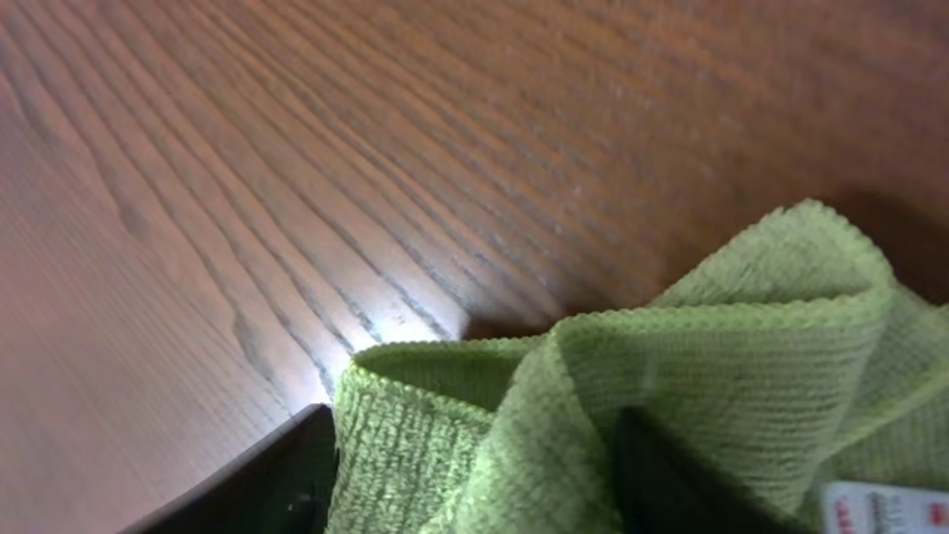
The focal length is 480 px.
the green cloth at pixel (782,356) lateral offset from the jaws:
0.054 m right
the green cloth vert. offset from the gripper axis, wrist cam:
0.023 m up
